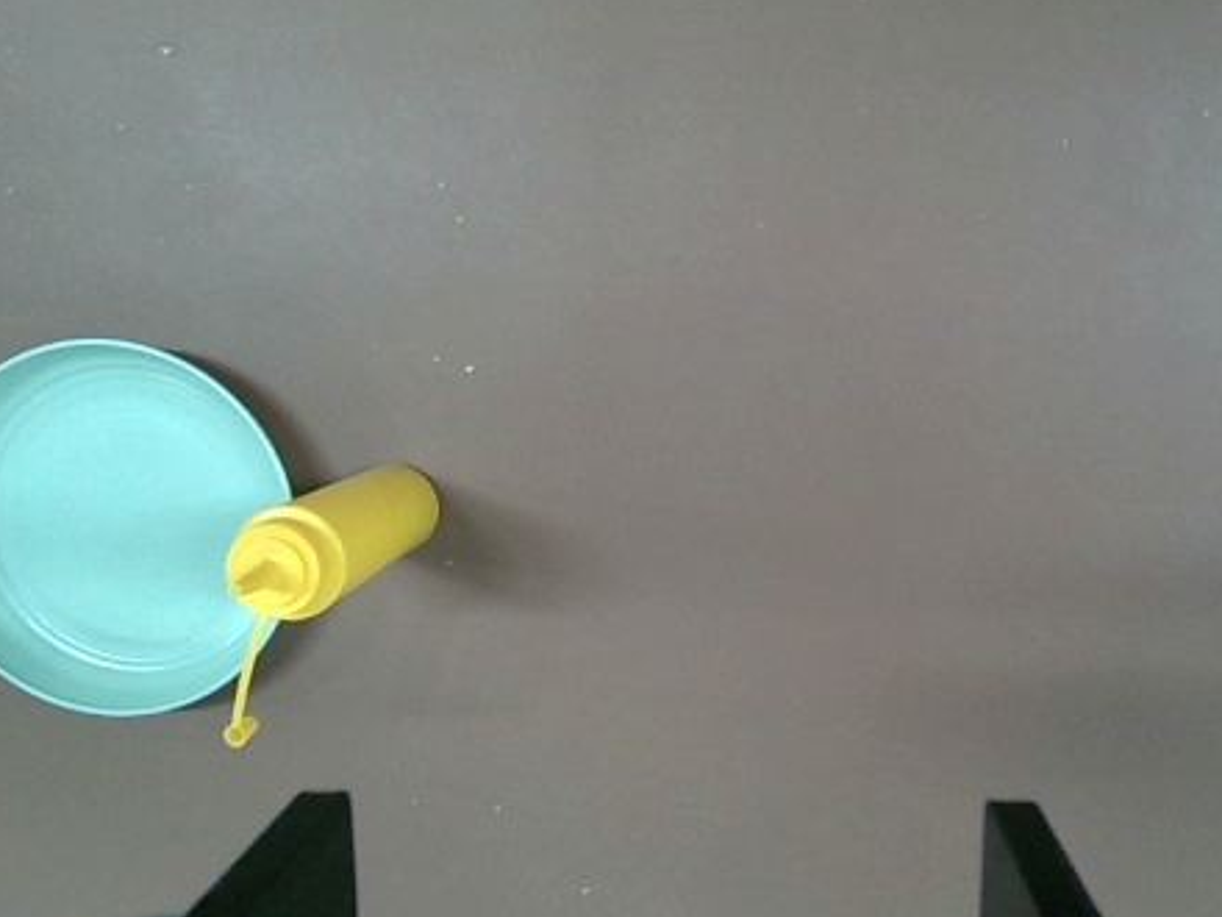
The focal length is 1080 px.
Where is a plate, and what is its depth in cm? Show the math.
Location: (95, 471)
Endpoints: (46, 699), (143, 345)
Apparent span = sqrt((143 - 46)^2 + (699 - 345)^2) = 367 px
Actual span ≈ 19.7 cm
Distance from the camera = focal length * actual span / apparent span = 1080 * 19.7 / 367 = 58.0 cm
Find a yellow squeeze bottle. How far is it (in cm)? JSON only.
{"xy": [317, 546], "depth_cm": 44.0}
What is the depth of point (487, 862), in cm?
59.4
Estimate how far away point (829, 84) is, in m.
0.542
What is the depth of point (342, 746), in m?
0.589
